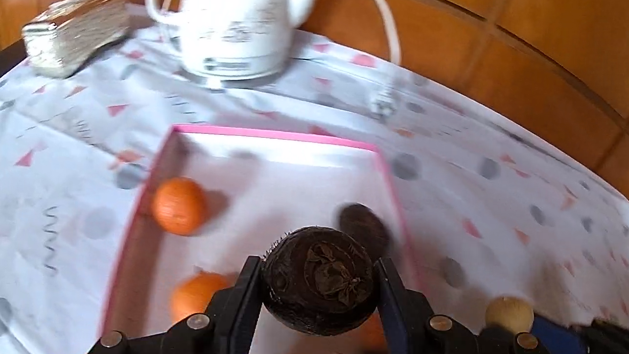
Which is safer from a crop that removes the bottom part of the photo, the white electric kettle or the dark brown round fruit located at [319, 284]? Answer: The white electric kettle.
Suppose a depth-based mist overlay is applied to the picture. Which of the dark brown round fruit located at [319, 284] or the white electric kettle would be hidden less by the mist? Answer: The dark brown round fruit.
